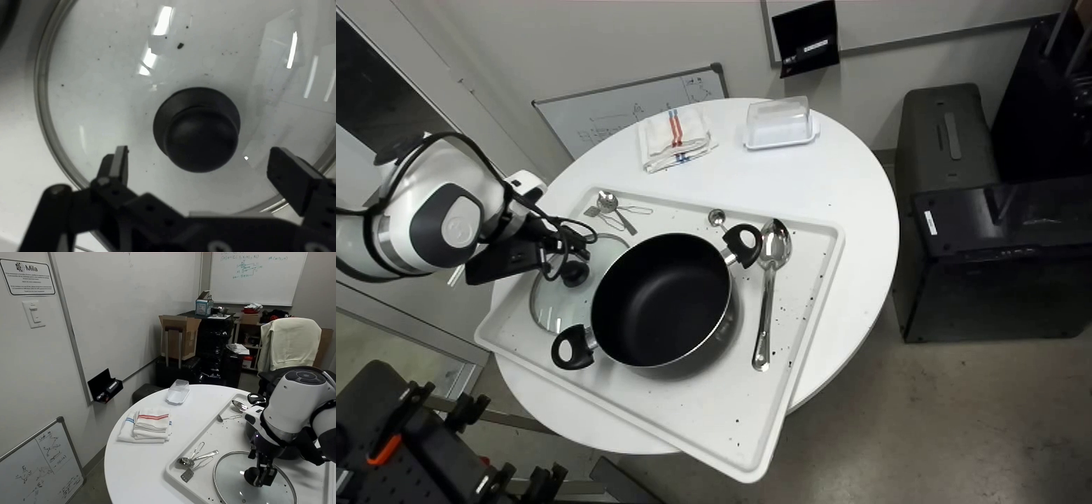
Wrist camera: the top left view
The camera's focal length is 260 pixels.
Prompt: What distance separates the dark knob @ column 203, row 136 from the camera?
Response: about 0.179 meters

Prompt: From this vantage point, how far off is the spot at column 165, row 210?
Response: about 0.091 meters

Prompt: is the camera less than 0.09 meters away from the spot at column 28, row 44
True or false?
Response: false

Prompt: what's the real distance the spot at column 54, row 239 to the dark knob @ column 203, row 136
Response: about 0.119 meters

Prompt: I wonder if the spot at column 245, row 175 is further away from the camera than the spot at column 176, row 221. True or false?
Response: true

